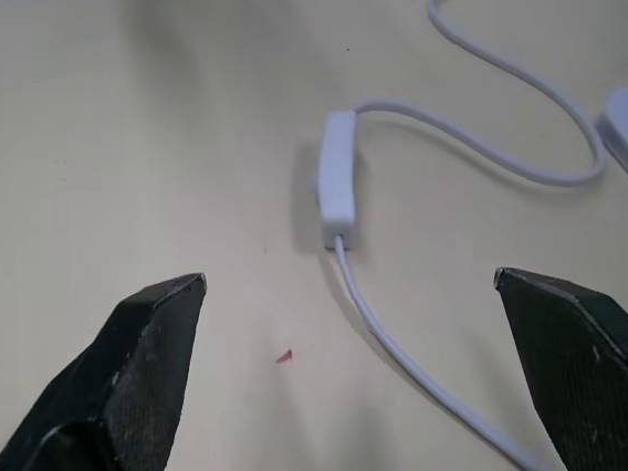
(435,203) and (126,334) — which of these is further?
(435,203)

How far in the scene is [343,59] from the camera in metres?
0.250

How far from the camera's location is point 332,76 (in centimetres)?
24.2

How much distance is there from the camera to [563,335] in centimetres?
7.6

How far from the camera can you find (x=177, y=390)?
8.2 centimetres

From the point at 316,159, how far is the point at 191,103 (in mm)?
74

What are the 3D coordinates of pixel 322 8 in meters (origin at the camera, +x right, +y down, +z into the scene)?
(0.005, -0.142, 0.275)

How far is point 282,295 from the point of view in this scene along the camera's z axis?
0.176 m

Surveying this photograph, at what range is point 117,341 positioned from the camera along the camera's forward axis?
6.7 cm

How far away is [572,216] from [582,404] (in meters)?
0.153

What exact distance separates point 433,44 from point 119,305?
0.246 m

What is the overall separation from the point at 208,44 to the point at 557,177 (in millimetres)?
200

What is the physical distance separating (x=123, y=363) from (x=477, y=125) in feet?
0.693

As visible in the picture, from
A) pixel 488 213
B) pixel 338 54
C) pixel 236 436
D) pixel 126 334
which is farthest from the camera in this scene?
pixel 338 54

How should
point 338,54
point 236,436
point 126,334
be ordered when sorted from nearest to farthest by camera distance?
point 126,334
point 236,436
point 338,54

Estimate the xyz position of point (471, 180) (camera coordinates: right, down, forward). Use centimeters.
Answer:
(7.5, -2.6, 20.8)

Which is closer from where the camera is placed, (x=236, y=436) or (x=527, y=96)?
(x=236, y=436)

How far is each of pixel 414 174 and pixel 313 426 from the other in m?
0.122

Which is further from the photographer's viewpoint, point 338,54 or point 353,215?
point 338,54

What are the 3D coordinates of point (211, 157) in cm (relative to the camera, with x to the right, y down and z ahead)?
(-4.9, -3.8, 21.1)

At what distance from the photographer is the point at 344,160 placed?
0.621 ft

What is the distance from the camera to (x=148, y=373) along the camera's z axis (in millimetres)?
69

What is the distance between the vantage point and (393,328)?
170 mm
